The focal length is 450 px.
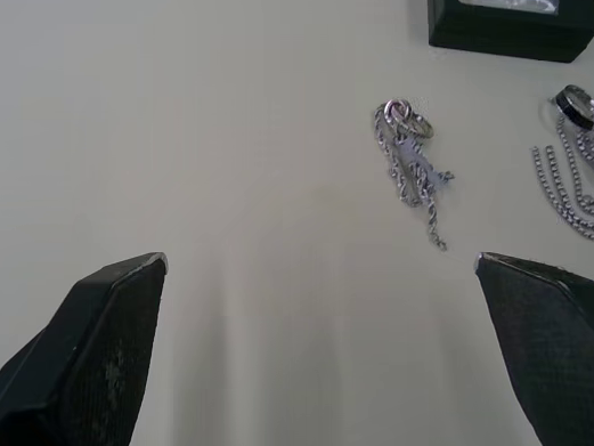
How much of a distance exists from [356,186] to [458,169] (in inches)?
1.74

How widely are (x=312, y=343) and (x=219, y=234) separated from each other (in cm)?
5.2

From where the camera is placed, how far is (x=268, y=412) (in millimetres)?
145

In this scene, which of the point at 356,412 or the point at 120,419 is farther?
the point at 356,412

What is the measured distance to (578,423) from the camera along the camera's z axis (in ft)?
0.225

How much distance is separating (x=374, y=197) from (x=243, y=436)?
98 mm

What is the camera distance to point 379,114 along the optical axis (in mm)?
195

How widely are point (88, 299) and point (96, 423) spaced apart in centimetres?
1.8

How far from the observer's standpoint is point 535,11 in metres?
0.214

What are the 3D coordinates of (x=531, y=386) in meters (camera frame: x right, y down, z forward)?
(0.042, 0.029, 0.081)

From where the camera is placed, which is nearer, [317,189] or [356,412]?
[356,412]

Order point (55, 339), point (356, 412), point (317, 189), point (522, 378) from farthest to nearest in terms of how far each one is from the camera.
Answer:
1. point (317, 189)
2. point (356, 412)
3. point (522, 378)
4. point (55, 339)

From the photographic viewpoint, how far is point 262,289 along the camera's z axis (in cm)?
16.1

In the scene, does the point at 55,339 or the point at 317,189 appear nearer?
the point at 55,339

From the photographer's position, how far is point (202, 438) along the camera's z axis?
0.141m

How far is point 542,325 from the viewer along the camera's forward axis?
78mm

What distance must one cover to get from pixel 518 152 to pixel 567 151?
2.2cm

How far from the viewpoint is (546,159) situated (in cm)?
19.3

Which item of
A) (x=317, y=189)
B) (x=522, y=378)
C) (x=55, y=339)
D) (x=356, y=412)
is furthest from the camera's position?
(x=317, y=189)

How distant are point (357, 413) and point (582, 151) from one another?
0.147 m

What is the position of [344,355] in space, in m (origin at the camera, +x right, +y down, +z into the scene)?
(0.016, 0.045, 0.153)

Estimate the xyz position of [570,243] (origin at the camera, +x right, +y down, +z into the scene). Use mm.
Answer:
(107, 8, 177)

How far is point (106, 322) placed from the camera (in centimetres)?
6.7
